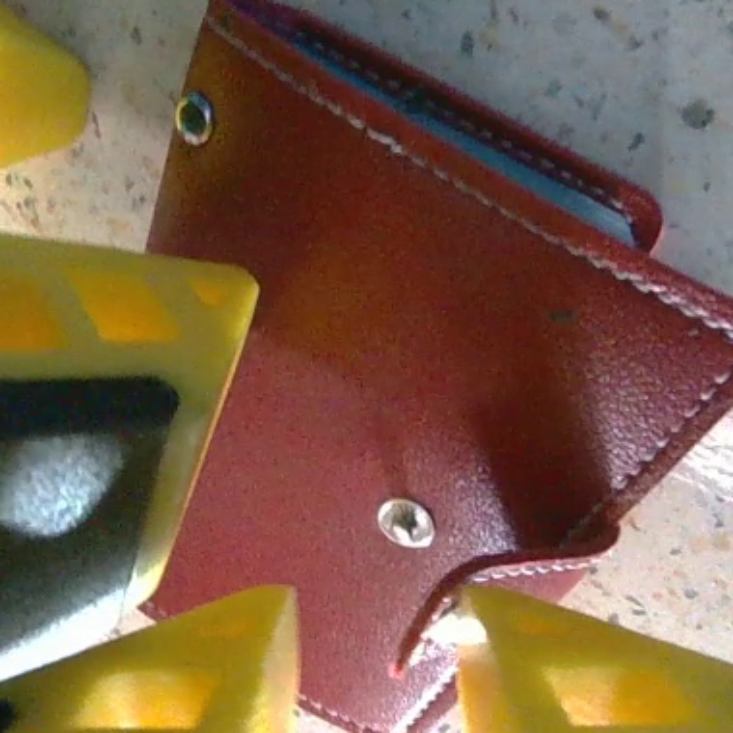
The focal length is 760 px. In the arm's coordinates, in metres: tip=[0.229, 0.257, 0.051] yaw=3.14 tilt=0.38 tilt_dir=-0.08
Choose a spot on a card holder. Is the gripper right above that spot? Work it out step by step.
Card holder: pixel (475, 357)
Going straight down, the gripper lands at: (432, 513)
Offset right in the picture ~ 0.005 m
Offset up in the picture ~ 0.026 m
Picture right, in the arm's axes = (cos(yaw), sin(yaw)) = (cos(3.14), sin(3.14)) = (-1.000, 0.002)
Picture up, in the arm's axes = (-sin(yaw), cos(yaw)) = (-0.002, -1.000)
Move = offset right * picture right + offset up * picture up = 0.005 * (-1.000, 0.002) + 0.026 * (-0.002, -1.000) = (-0.005, -0.026) m
Goal = tip + move = (0.229, 0.257) + (-0.005, -0.026) = (0.224, 0.231) m
Length of the move = sqrt((-0.005)**2 + (-0.026)**2) = 0.026 m
Lined up (within 0.02 m)? 0.026 >= 0.02, so no
